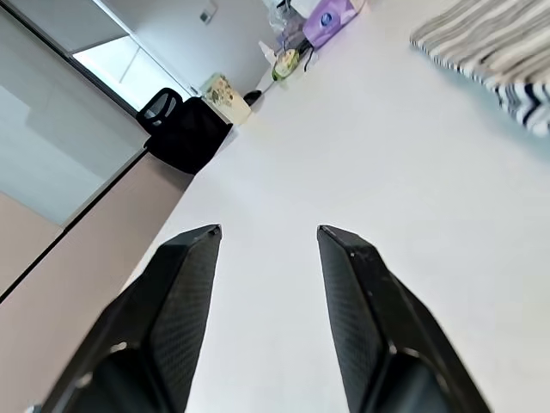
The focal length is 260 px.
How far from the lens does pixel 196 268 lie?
0.074 metres

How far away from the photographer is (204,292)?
0.268ft

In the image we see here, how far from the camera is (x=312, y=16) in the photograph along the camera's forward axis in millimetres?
619

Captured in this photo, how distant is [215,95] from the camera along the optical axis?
763mm

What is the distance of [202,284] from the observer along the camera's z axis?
80mm

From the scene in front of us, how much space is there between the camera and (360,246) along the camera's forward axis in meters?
0.071

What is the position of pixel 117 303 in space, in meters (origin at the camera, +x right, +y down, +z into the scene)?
(-0.035, 0.018, 0.057)

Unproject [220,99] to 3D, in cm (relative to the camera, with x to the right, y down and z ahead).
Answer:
(-16.6, -36.0, 77.1)

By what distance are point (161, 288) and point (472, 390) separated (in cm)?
6.4

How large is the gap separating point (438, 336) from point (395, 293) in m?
0.011

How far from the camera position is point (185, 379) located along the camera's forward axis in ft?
0.218

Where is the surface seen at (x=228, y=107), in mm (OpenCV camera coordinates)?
(-147, -344, 792)

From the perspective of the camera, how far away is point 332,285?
0.275ft

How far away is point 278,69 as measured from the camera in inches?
29.66
